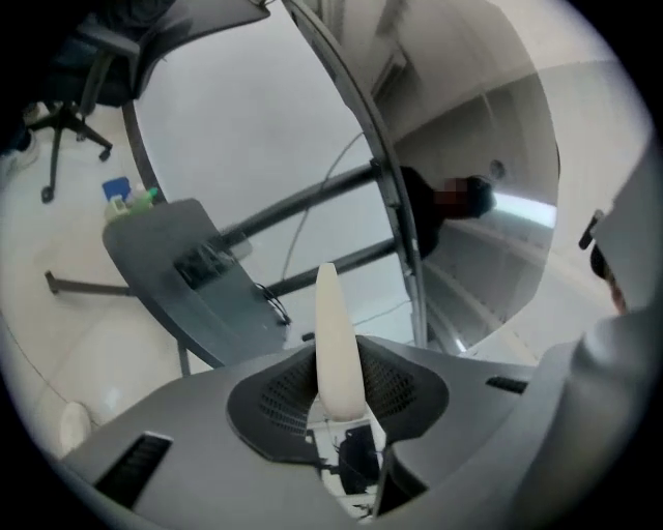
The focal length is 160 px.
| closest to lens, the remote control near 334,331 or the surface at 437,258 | The remote control near 334,331. |
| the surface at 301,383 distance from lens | 3 inches. |
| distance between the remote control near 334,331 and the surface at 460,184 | 12 inches. |
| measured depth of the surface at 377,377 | 3 inches. |
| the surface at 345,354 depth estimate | 3 inches. |
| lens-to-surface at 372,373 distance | 3 inches. |
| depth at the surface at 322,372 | 3 inches. |
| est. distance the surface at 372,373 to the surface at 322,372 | 1 inch. |
